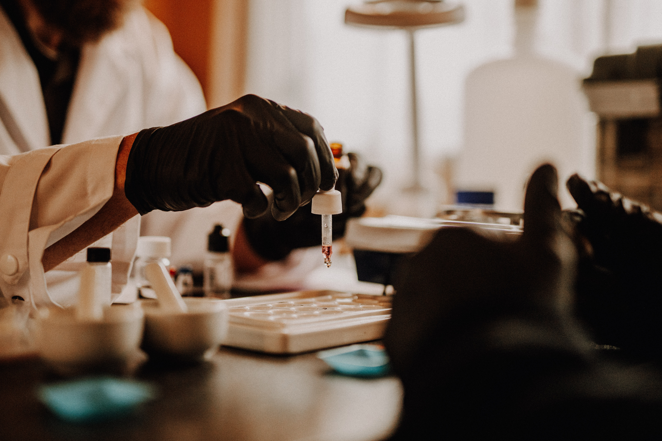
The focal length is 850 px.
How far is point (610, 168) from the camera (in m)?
1.079
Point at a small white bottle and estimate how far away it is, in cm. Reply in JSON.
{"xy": [218, 264], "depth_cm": 86.9}
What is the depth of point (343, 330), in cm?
59.9
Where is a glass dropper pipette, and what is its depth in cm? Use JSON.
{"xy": [326, 210], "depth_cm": 66.4}
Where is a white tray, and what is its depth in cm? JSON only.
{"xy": [305, 320], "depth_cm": 60.4}
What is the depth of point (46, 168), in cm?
68.8
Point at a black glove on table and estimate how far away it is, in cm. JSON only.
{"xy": [232, 160], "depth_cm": 63.9}
